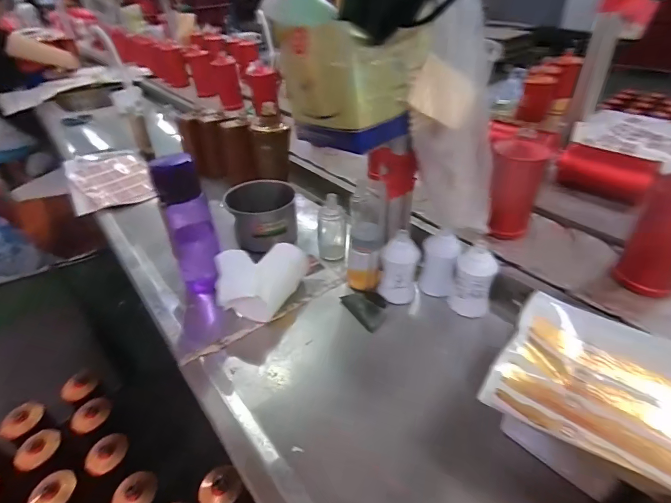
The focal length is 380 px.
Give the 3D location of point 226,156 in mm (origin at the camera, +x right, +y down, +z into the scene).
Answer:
(-273, -239, 946)

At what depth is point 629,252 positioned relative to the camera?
1.856 ft

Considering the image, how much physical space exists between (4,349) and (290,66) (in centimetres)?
164.5

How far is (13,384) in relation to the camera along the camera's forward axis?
1.405 meters

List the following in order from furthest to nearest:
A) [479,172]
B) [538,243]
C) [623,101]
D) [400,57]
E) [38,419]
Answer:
1. [623,101]
2. [38,419]
3. [538,243]
4. [479,172]
5. [400,57]

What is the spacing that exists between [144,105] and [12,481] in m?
1.355

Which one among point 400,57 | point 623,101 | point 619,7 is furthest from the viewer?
point 623,101

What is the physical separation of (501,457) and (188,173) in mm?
552

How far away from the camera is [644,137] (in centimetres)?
103.8

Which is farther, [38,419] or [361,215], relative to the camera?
[38,419]

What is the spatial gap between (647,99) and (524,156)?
1950 mm

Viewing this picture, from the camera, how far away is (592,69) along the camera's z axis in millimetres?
911

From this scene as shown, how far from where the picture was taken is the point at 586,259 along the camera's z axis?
24.81 inches

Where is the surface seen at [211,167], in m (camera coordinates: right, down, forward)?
(-0.319, -0.216, 0.969)

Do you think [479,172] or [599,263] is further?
[599,263]

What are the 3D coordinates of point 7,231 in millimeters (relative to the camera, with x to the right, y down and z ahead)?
(-889, -55, 1020)

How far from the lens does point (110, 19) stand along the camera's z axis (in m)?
1.578

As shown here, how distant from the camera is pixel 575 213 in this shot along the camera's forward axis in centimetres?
75.3

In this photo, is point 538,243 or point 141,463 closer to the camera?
point 538,243

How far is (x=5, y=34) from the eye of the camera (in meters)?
1.762

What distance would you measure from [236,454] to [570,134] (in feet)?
3.386

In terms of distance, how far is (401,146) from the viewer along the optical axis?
1.818 feet

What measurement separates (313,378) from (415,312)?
0.206 m
